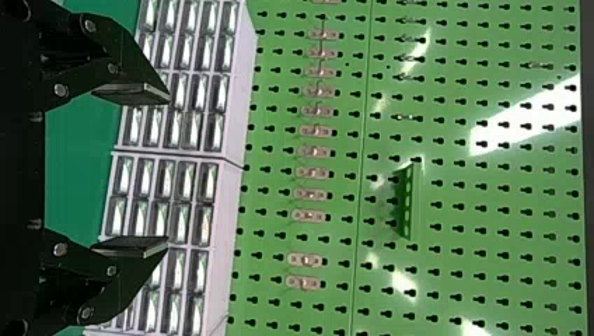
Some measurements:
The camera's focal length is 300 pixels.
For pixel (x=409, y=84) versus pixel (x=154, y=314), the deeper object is pixel (x=409, y=84).
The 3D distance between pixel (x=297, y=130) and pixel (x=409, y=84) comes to 29.2 cm.
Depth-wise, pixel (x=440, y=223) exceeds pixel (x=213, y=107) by 9.8 cm.
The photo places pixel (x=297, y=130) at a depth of 72.7 cm.
